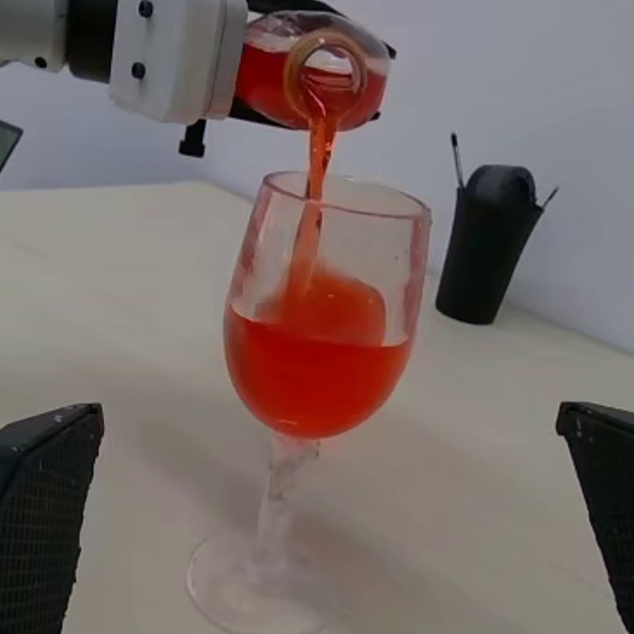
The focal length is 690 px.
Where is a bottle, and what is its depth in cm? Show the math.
Pixel: (310, 64)
Edges: (303, 129), (324, 13)
Apparent size = √((324 − 303)² + (129 − 13)²) = 118 px
True size ≈ 4.4 cm
Distance = focal length × true size ÷ apparent size = 690 × 4.4 ÷ 118 = 25.7 cm
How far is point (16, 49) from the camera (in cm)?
27.6
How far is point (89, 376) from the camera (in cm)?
42.9
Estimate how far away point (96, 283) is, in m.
0.57
